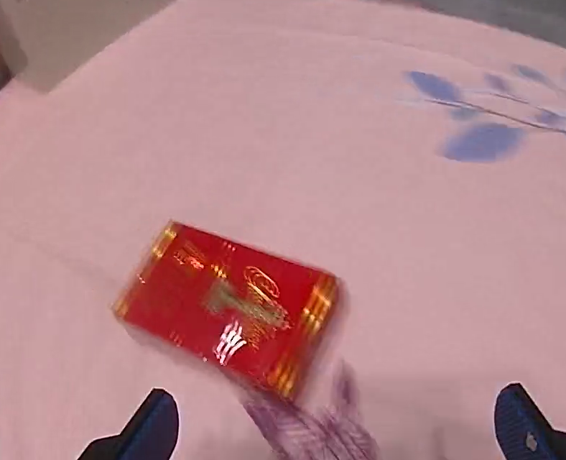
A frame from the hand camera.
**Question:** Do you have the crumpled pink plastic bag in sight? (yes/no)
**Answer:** No.

**Question:** Locate the red box with one point.
**Answer:** <232, 302>

**Question:** Point to the tablecloth, then give the depth in centimeters.
**Answer:** <347, 130>, 27.1 centimeters

**Question:** Say the depth of pixel <41, 99>.
**Answer:** 36.1 centimeters.

**Question:** Compute the depth of pixel <499, 30> in camera coordinates.
**Answer:** 33.1 centimeters.

